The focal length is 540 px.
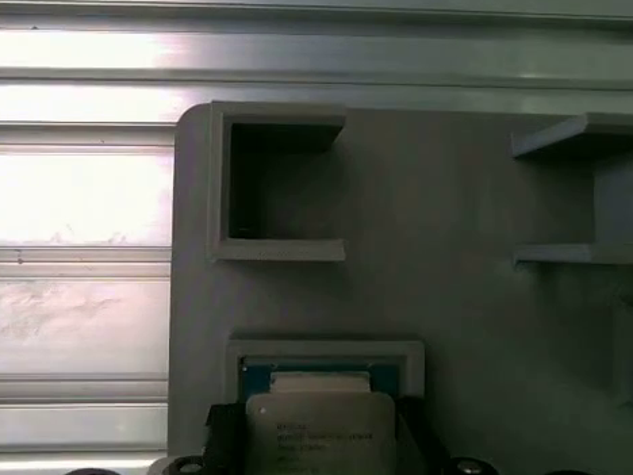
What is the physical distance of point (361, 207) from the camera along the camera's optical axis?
170 millimetres

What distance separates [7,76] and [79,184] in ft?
0.141

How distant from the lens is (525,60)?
18.4 cm

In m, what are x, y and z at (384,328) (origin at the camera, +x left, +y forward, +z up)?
(-0.021, 0.170, -0.028)

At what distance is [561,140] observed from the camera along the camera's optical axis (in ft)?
0.486

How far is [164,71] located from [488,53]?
0.358 ft

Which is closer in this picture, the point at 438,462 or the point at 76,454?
the point at 438,462

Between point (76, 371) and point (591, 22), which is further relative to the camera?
point (591, 22)

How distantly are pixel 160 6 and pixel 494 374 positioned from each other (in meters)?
0.160

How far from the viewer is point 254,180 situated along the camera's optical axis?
16.6cm

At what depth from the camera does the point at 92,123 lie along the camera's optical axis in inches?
6.60

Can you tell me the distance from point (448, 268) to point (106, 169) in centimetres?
11.3

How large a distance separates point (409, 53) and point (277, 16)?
4.6 centimetres

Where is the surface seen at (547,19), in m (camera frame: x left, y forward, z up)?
(-0.079, 0.185, 0.075)

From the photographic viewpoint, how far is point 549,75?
185 mm

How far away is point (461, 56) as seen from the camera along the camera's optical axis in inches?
7.15

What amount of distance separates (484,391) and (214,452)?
91 mm

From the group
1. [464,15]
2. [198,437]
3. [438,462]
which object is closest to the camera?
[438,462]

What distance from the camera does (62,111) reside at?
0.548ft

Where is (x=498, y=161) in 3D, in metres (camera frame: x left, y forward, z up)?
(-0.058, 0.175, 0.024)

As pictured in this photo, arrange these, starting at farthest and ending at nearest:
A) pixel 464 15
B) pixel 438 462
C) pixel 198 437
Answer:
pixel 464 15, pixel 198 437, pixel 438 462

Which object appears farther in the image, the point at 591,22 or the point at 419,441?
the point at 591,22

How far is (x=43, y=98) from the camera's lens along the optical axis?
0.545ft
